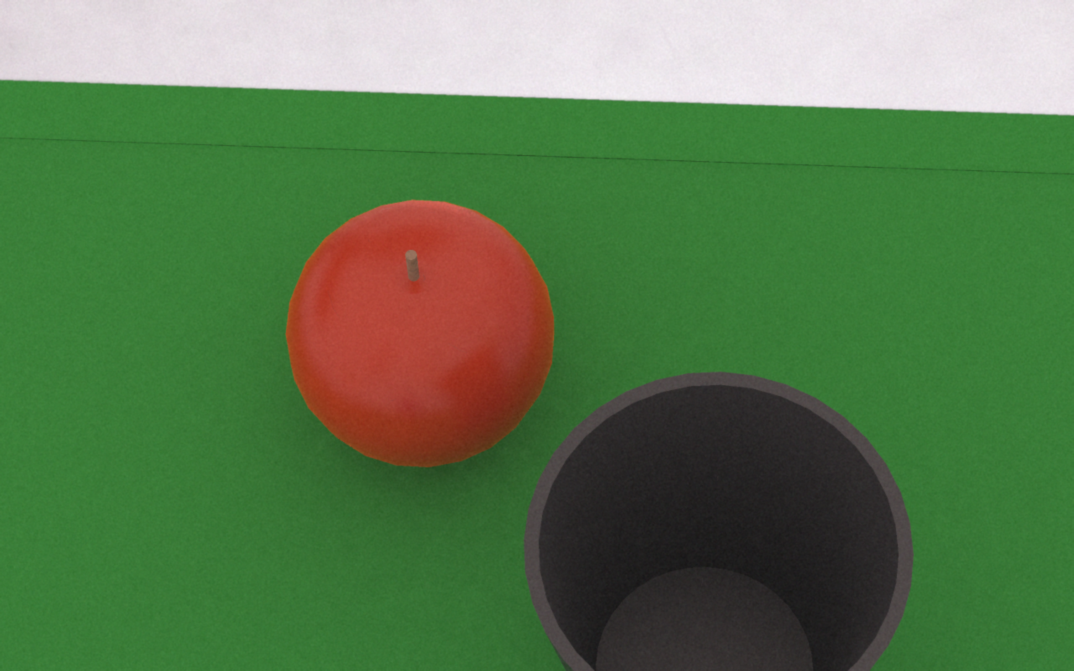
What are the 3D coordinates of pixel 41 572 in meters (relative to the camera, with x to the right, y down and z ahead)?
(-0.115, 0.055, 0.641)

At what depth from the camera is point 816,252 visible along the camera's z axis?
0.675 m

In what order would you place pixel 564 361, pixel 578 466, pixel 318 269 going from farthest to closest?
pixel 564 361
pixel 318 269
pixel 578 466

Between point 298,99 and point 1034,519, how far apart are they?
0.211 meters

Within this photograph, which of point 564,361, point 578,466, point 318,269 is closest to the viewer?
point 578,466

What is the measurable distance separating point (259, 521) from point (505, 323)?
0.081 m

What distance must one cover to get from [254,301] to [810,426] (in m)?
0.161

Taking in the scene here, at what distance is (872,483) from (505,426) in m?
0.096

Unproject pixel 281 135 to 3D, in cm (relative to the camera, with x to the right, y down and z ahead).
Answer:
(-6.4, -5.0, 69.1)

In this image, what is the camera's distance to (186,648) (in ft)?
2.074

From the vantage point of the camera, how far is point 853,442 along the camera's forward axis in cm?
56.7

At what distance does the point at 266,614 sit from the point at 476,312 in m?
0.089

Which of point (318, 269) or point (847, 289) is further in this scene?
point (847, 289)

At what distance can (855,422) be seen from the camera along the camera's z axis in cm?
65.4

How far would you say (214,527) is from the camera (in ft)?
2.117

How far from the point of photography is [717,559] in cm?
63.1

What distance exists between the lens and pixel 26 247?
67.9 centimetres

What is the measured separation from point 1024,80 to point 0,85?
1.479 metres

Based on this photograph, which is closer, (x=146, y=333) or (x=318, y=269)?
(x=318, y=269)

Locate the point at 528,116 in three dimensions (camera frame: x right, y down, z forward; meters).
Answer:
(-0.002, -0.055, 0.693)

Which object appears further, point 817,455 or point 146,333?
point 146,333

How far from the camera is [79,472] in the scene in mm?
652

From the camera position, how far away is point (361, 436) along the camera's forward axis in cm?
61.9
